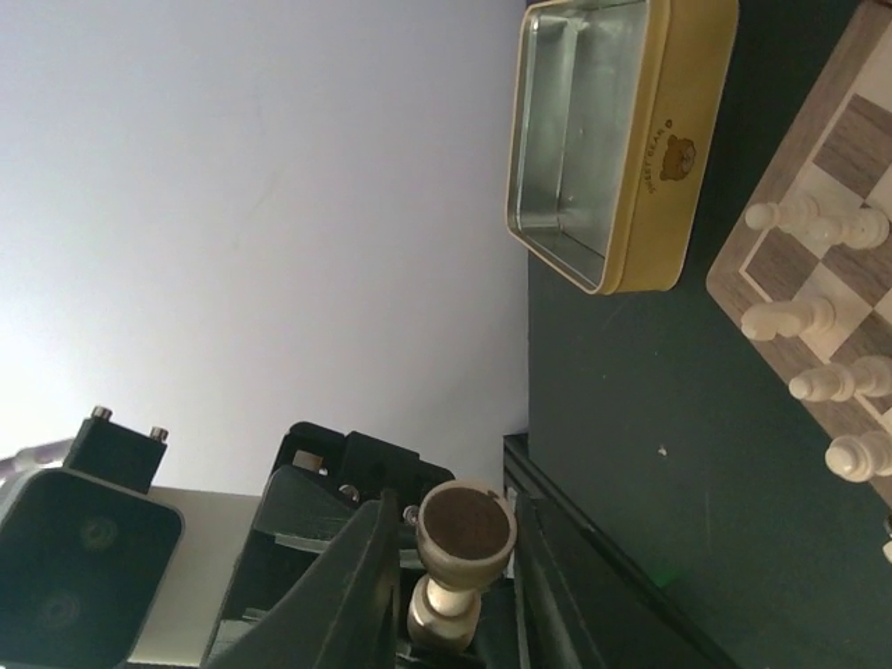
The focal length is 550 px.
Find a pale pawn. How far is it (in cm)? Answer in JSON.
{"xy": [767, 321], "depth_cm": 22.5}
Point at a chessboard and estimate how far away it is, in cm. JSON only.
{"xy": [834, 154], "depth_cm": 22.3}
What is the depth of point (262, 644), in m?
0.052
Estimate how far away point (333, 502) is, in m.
0.143
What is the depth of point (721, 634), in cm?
35.0
